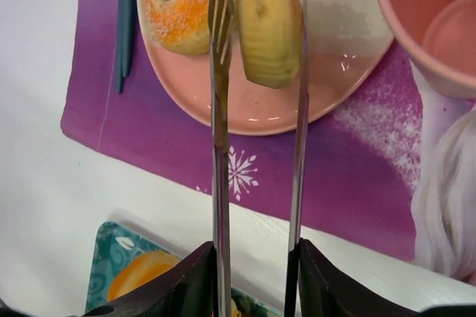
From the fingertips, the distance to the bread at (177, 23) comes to 0.169 m.
